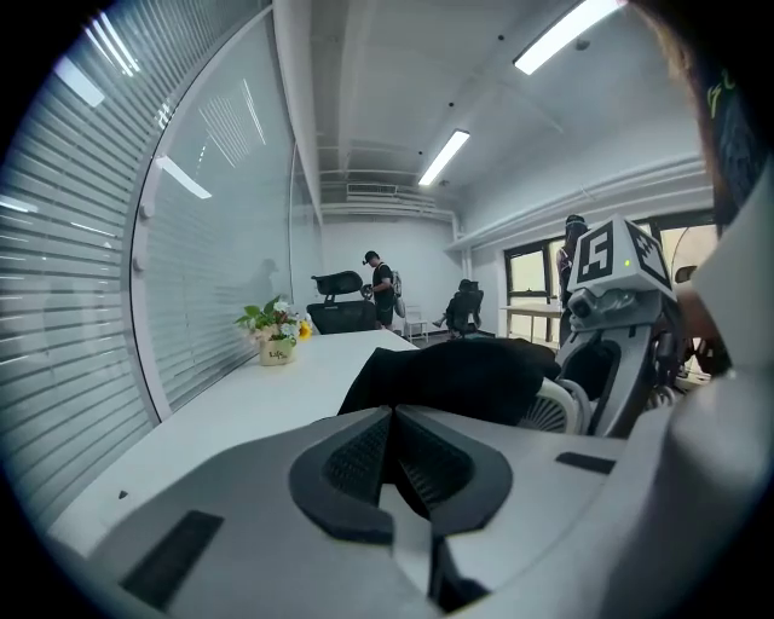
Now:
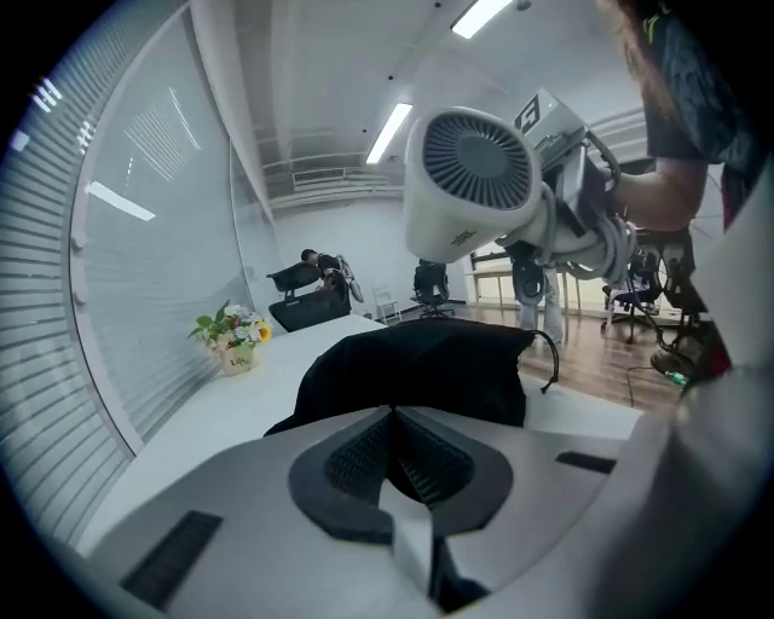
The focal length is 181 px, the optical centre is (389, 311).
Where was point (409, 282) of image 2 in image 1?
[442, 306]
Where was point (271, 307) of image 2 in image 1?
[309, 307]
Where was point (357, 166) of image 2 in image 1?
[409, 185]
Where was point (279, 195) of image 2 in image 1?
[332, 201]
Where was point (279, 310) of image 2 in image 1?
[316, 311]
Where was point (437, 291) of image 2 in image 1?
[471, 320]
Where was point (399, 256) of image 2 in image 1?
[438, 279]
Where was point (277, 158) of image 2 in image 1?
[335, 167]
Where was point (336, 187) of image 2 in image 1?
[386, 203]
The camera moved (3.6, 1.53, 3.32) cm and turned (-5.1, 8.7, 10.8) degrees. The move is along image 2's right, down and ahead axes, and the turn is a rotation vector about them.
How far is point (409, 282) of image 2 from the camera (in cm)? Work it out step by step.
Same point in image 1: (442, 306)
Lens distortion: small
Without the rotation = (442, 306) rotated by (5.1, -8.7, -10.8) degrees = (410, 283)
Parallax in x = 410 - 409 = 1 px, too small to triangulate
Depth ~ 408.7 cm
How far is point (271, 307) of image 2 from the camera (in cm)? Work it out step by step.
Same point in image 1: (309, 307)
Lens distortion: too large to triangulate
Depth ~ 107.7 cm
